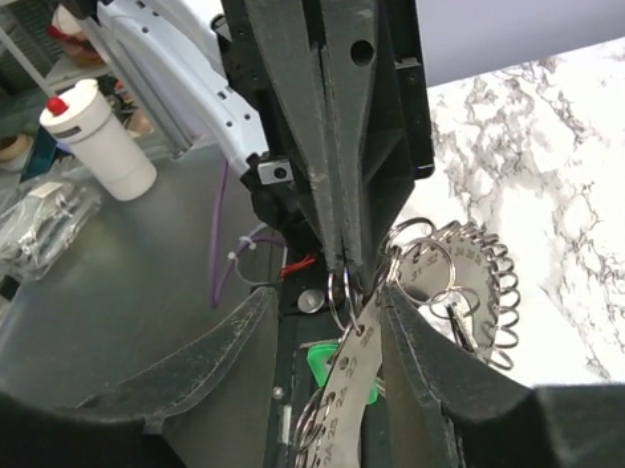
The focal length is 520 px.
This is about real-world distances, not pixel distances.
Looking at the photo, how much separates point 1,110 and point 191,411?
127.06 inches

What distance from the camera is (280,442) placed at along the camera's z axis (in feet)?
1.530

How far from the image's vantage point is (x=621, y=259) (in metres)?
0.457

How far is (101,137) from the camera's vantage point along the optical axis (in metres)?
0.732

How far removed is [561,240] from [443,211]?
0.427 feet

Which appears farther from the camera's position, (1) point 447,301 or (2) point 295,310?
(2) point 295,310

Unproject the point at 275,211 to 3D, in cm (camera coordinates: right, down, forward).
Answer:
(-3.6, -2.2, 52.1)

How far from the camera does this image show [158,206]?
0.781 meters

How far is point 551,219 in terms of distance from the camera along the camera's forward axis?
51.4 centimetres

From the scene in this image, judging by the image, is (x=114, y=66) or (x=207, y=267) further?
(x=114, y=66)

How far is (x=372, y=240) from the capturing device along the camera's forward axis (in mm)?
178

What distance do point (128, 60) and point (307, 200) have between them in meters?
0.607

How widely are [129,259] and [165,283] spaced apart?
90mm

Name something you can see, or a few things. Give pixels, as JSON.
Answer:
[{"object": "keyring", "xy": [431, 267]}]

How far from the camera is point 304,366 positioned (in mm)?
510

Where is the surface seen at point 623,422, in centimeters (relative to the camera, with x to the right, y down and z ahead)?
(1.9, 1.2, 3.1)

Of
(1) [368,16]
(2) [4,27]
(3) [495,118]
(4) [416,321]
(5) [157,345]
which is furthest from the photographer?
(2) [4,27]

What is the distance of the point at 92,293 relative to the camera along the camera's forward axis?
704mm
